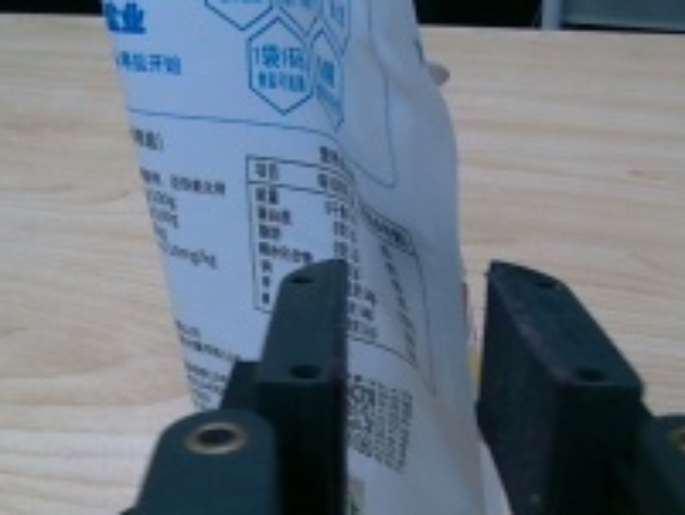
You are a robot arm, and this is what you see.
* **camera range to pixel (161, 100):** 114 mm
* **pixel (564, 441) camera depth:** 74 mm
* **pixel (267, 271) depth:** 122 mm
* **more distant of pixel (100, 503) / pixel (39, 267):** pixel (39, 267)
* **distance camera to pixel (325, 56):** 108 mm
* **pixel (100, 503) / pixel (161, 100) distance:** 137 mm
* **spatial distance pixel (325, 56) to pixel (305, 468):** 60 mm
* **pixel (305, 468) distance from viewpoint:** 74 mm
